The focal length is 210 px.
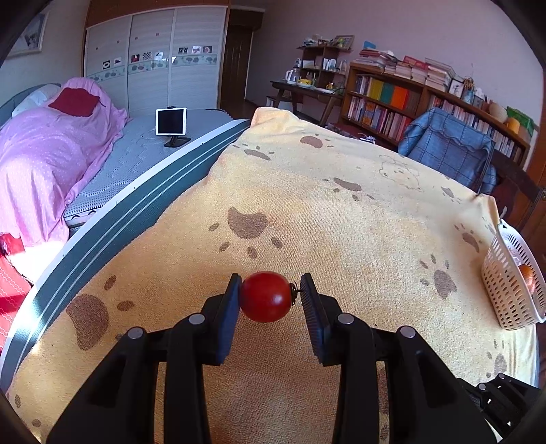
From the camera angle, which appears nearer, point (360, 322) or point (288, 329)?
point (360, 322)

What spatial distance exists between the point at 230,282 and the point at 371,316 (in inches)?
4.70

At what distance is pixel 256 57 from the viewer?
12.291ft

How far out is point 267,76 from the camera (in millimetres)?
3468

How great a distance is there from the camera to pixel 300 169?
295 millimetres

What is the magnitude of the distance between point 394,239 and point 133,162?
1.221 m

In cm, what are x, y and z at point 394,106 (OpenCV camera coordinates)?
(98.5, -94.7, 126.5)

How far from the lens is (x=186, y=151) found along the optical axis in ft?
1.097

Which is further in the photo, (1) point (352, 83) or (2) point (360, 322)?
(1) point (352, 83)

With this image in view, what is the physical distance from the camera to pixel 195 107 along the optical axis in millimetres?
2891

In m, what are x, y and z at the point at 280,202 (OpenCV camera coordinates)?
(0.011, -0.025, 0.232)

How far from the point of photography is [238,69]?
4.143m

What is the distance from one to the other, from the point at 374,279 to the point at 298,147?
268 mm

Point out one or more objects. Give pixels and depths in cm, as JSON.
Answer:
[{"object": "red tomato", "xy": [266, 296], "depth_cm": 10.2}, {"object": "yellow paw-print blanket", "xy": [341, 212], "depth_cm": 23.1}]

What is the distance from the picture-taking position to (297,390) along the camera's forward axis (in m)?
0.103

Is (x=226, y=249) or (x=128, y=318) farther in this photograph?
(x=226, y=249)

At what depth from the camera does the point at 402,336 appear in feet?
0.202

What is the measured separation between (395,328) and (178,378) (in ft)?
0.547
